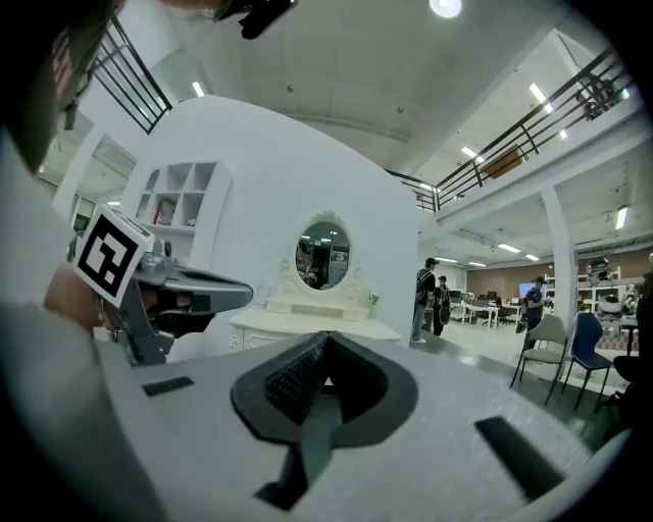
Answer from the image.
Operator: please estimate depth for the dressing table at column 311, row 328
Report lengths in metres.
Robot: 0.82 m
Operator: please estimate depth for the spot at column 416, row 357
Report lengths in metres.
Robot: 0.07 m
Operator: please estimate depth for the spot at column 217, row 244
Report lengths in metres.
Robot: 1.16 m
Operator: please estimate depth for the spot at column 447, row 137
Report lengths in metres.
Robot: 2.94 m
